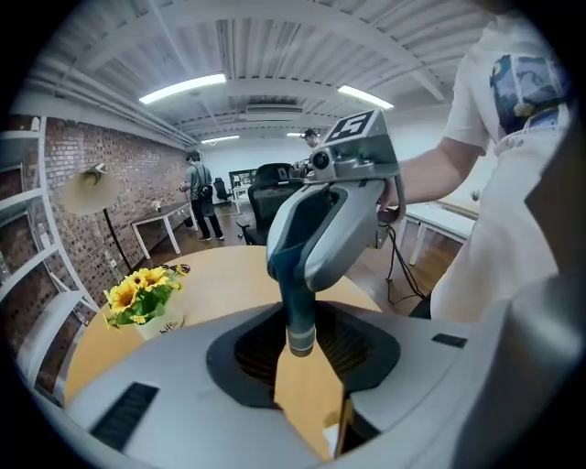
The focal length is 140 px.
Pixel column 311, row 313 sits 9.8 centimetres from the camera.
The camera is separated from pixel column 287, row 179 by 105.4 centimetres.
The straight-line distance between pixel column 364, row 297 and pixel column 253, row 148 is 538.5 centimetres.
